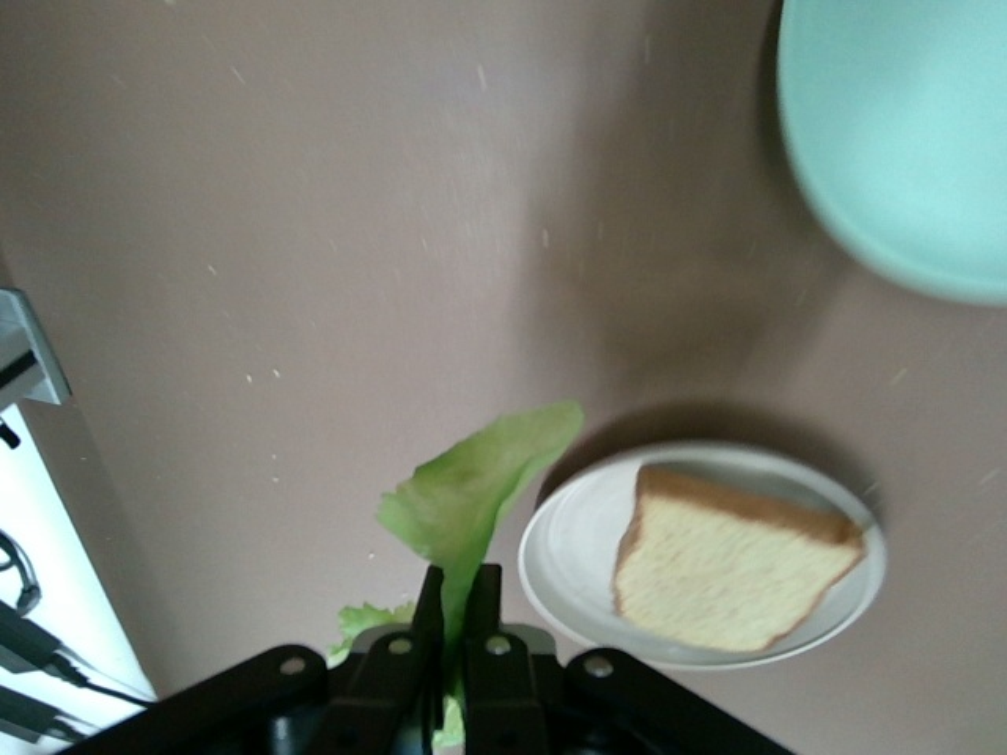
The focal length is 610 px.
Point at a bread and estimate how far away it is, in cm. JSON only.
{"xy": [726, 567], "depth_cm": 32.3}
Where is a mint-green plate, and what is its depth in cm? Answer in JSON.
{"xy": [892, 85], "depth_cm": 20.2}
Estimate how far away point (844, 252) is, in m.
0.248
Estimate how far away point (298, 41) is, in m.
0.235
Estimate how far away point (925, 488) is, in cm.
31.6
